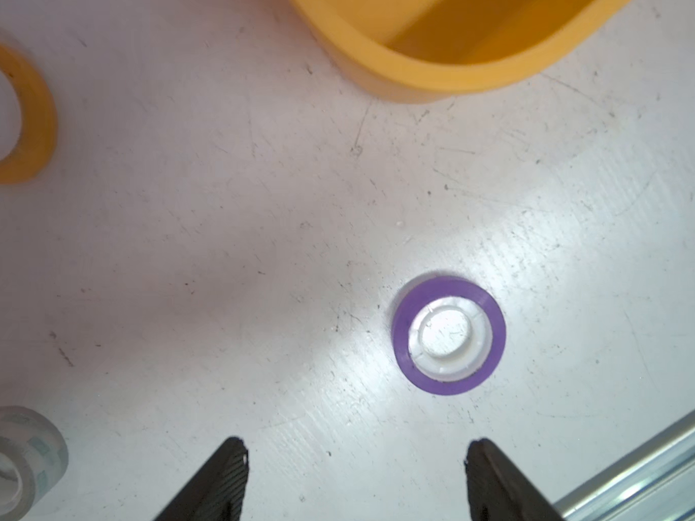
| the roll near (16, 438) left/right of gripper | left |
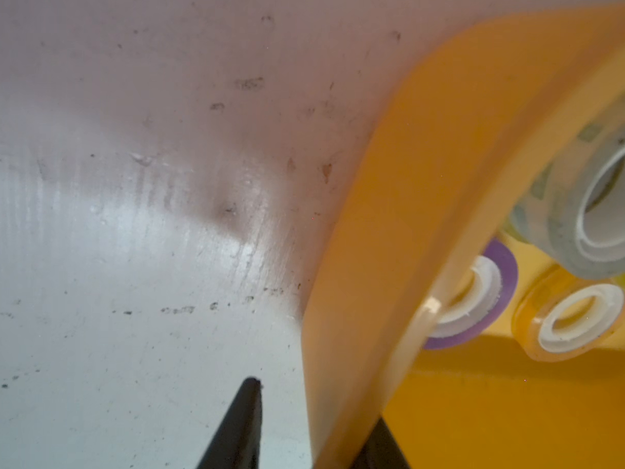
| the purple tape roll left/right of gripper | right |
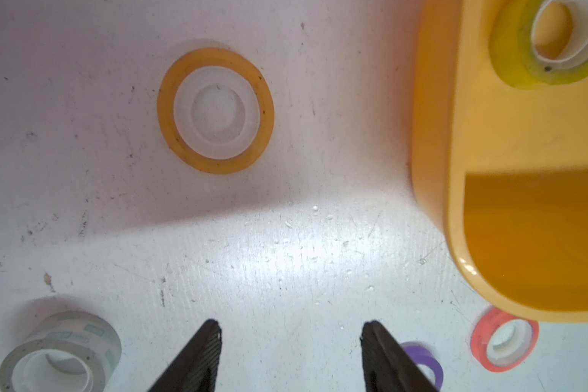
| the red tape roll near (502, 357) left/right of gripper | right |
